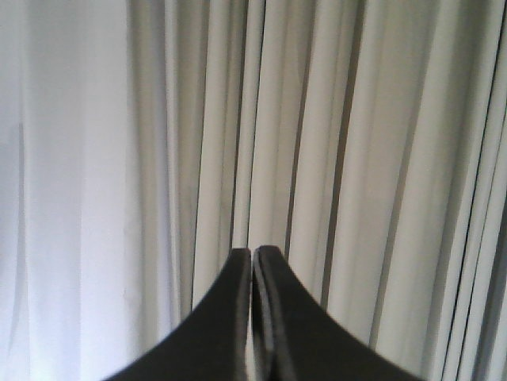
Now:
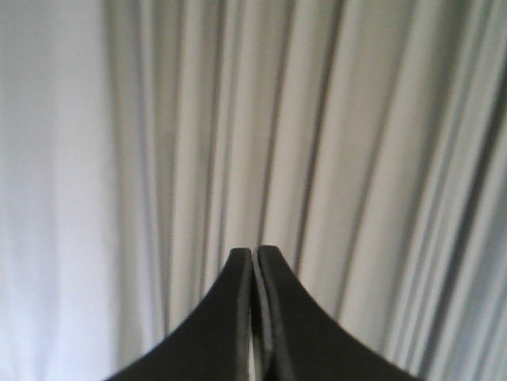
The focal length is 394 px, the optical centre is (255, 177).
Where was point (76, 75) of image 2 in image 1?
[107, 135]
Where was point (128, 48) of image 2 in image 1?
[156, 110]
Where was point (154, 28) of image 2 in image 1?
[180, 92]
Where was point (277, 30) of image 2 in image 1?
[295, 93]
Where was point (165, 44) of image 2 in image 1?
[190, 106]
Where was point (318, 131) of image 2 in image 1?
[337, 187]
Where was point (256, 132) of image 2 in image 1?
[275, 189]
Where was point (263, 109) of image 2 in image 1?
[282, 166]
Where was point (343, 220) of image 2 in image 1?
[365, 278]
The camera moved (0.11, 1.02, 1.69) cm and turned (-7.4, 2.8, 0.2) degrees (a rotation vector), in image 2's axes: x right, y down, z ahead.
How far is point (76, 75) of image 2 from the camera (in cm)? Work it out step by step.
In image 1: (107, 135)
Lens distortion: small
Corrected for the turn = (107, 135) rotated by (7.4, -2.8, -0.2) degrees = (81, 82)
Disparity in y = 82 - 75 = 7 px, too small to triangulate
Depth ≈ 84.1 cm
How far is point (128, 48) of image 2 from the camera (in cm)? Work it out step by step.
In image 1: (156, 110)
Lens distortion: small
Corrected for the turn = (156, 110) rotated by (7.4, -2.8, -0.2) degrees = (131, 55)
Disparity in y = 55 - 48 = 7 px, too small to triangulate
Depth ≈ 84.6 cm
